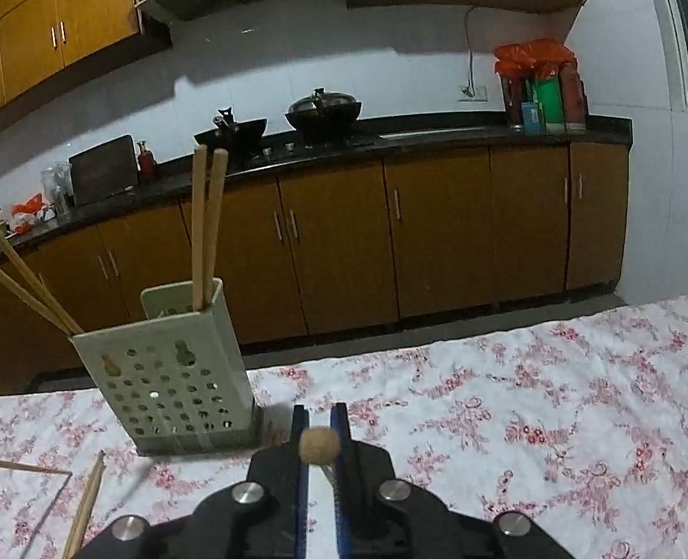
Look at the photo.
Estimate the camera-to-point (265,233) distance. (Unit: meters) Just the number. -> 1.43
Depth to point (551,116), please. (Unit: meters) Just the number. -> 1.61
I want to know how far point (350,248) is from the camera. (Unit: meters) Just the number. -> 1.48
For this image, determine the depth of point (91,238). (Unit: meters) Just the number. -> 1.36
